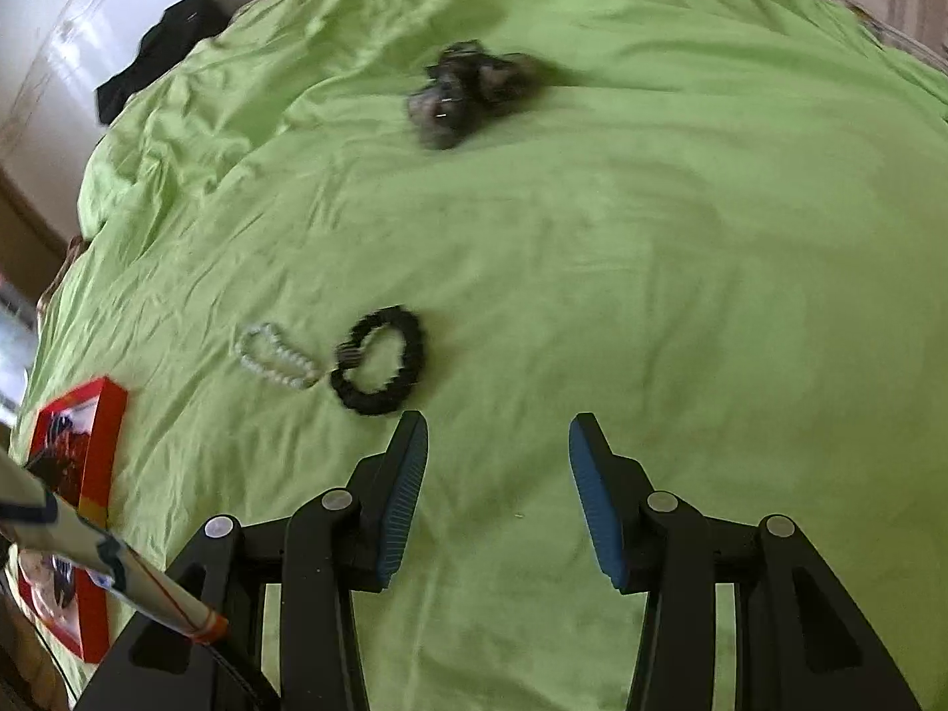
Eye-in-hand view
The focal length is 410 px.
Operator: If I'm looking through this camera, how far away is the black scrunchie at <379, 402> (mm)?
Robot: Estimated at 178 mm.
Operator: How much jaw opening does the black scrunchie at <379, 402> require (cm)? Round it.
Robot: Looks like 6 cm.
